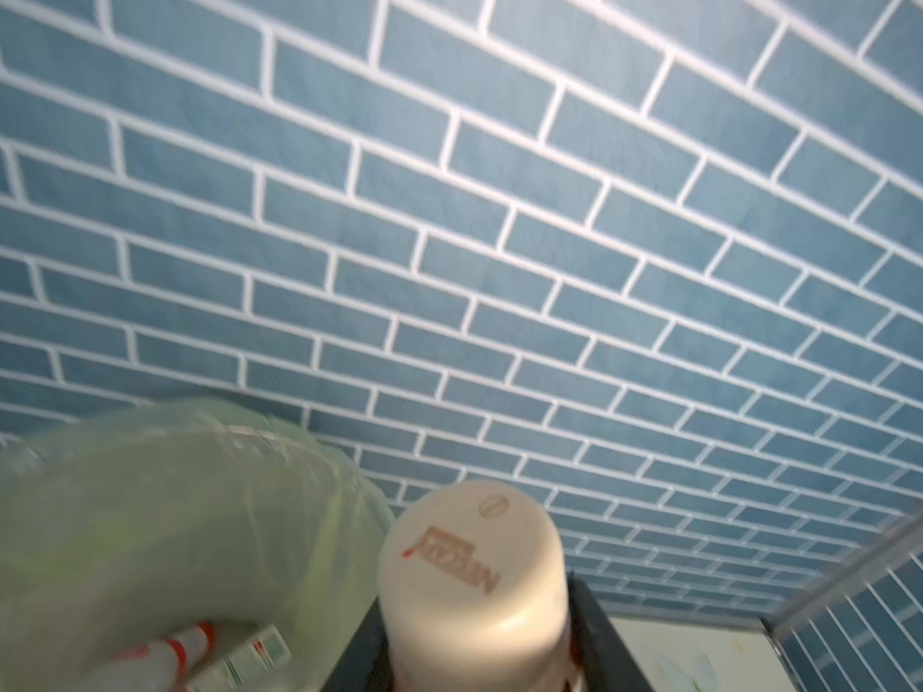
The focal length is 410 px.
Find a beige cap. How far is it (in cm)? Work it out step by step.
Location: (470, 558)
Edge pixels: (379, 596), (565, 582)
Size in pixels = √((565 − 379)² + (596 − 582)²) = 187 px
Actual size ≈ 3.2 cm
Depth = focal length × actual size ÷ size in pixels = 410 × 3.2 ÷ 187 = 7.0 cm
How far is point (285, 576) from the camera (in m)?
0.399
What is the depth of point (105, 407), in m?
0.401
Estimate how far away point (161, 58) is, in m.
0.260
